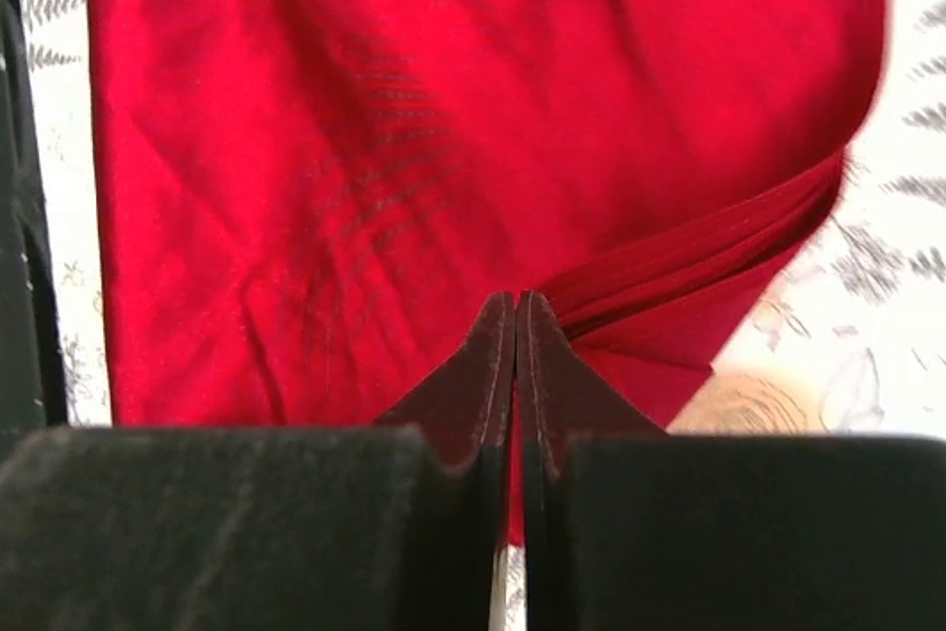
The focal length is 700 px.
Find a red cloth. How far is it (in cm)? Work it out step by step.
Position in the image: (442, 43)
Endpoints: (95, 104), (868, 104)
Size in pixels = 868 - 95 = 773 px
Real size ~ 24.7 cm
Distance from the camera = focal length * real size / size in pixels = 700 * 24.7 / 773 = 22.4 cm
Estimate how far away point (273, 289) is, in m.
0.228
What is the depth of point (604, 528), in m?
0.032
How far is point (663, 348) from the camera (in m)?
0.200
